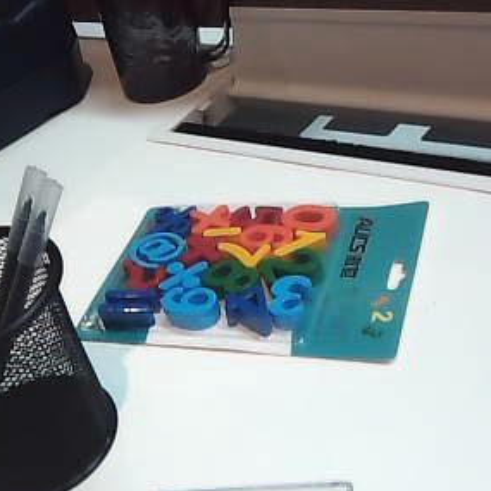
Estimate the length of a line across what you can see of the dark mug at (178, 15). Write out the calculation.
Actual size ≈ 10.3 cm
Edges: (106, 38), (228, 1)
Size in pixels = sqrt((228 - 106)^2 + (38 - 1)^2) = 127 px
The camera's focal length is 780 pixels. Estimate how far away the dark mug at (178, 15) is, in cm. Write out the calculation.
Distance from the camera = focal length * actual size / size in pixels = 780 * 10.3 / 127 = 63.3 cm
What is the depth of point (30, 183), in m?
0.33
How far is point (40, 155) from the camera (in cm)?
62.9
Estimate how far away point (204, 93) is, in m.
0.64
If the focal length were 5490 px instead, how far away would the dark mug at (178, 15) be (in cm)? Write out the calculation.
Distance from the camera = focal length * actual size / size in pixels = 5490 * 10.3 / 127 = 445.3 cm
